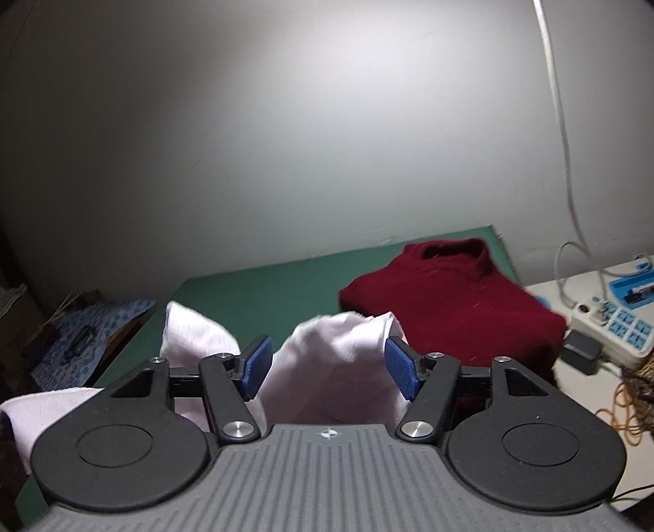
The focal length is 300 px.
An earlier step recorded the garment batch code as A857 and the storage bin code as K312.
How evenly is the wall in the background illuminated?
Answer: The wall is unevenly lit, with a bright area near the upper centre and darker areas towards the left.
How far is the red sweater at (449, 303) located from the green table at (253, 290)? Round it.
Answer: ~0.40 metres
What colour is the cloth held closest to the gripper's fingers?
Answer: The cloth closest to the gripper's fingers is white.
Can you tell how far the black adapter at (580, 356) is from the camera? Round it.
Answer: ~0.31 metres
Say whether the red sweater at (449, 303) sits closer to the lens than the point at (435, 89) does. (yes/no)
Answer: Yes
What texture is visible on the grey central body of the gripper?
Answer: Parallel ridges
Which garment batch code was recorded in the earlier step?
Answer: A857
